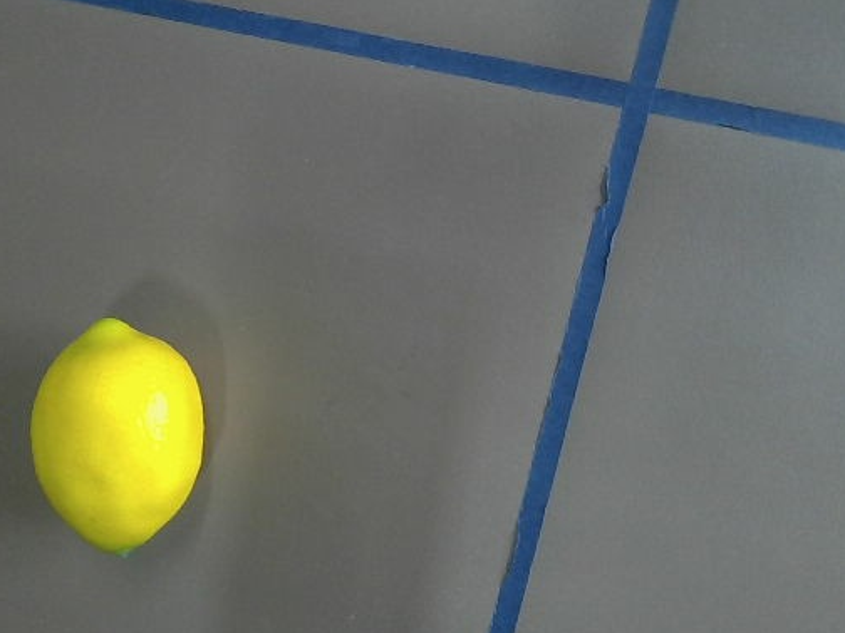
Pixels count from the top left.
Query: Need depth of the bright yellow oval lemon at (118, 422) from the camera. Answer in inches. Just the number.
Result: 11
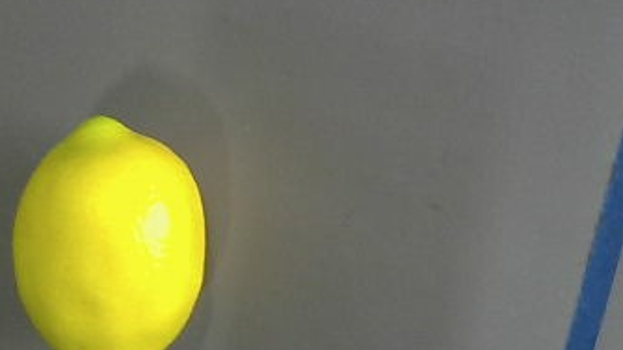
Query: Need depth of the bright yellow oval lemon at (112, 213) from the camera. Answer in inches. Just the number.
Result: 11
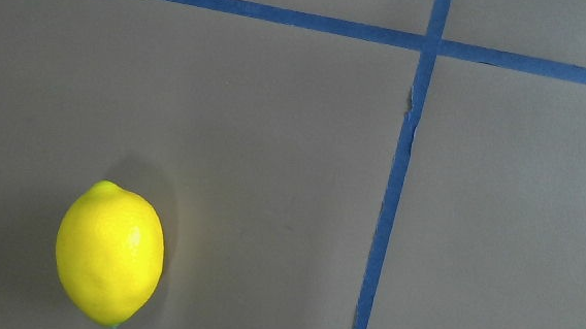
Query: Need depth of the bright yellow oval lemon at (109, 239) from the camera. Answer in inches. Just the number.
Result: 11
